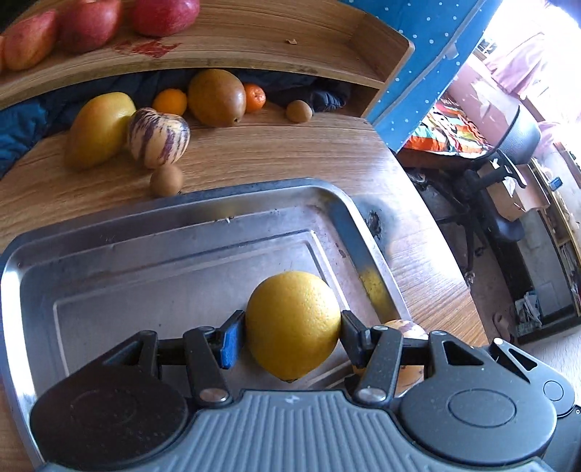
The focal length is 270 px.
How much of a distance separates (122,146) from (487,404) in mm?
259

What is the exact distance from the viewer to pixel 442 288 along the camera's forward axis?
0.835 ft

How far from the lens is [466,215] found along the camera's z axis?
4.672ft

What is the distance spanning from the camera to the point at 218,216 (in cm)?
19.6

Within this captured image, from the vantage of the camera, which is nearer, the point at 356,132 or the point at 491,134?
the point at 356,132

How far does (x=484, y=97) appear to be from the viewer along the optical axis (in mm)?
1584

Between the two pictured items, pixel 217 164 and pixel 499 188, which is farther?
pixel 499 188

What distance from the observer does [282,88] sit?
0.28m

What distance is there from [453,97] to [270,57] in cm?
254.2

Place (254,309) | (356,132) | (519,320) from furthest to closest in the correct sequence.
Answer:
(519,320), (356,132), (254,309)

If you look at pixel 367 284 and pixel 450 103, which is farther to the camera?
pixel 450 103

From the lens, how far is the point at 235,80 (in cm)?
21.2

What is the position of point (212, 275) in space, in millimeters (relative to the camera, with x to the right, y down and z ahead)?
(-55, 17, 178)

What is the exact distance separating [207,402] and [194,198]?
0.15 m

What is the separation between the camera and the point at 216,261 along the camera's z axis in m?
0.18

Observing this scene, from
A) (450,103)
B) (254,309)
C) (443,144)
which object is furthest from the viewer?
(450,103)

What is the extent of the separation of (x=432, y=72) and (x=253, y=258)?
43.6cm

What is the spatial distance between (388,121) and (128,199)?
0.48 meters

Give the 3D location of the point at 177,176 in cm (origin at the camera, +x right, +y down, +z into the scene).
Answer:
(-8.4, -5.4, 17.8)

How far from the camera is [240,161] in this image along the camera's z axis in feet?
0.77

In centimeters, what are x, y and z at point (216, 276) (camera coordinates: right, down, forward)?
(-5.2, 1.7, 17.9)

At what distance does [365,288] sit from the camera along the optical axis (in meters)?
0.22

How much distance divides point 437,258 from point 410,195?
0.279ft
